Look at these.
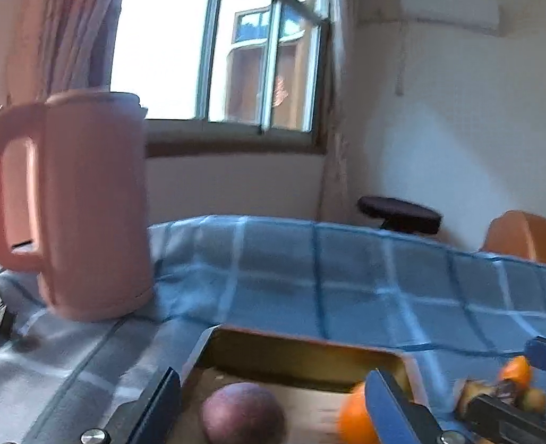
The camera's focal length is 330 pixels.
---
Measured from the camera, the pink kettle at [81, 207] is 268 mm away.
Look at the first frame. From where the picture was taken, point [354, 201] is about 2701 mm away.
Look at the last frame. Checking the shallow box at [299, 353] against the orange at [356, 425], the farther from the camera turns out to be the shallow box.
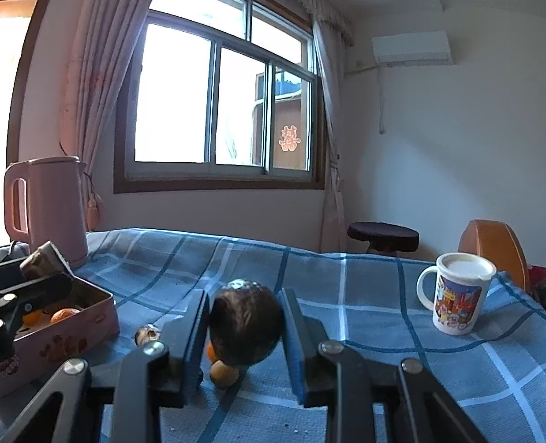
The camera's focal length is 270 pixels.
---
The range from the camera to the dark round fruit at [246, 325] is 95 mm.
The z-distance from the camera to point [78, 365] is 55 mm.
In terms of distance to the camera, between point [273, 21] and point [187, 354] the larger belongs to point [273, 21].
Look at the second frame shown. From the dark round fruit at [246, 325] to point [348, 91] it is 2919 mm.
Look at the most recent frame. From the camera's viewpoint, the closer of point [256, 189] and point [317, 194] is point [256, 189].
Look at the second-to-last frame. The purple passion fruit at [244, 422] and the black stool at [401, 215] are 2101 mm apart.
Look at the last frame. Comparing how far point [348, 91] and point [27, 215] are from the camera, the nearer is point [27, 215].
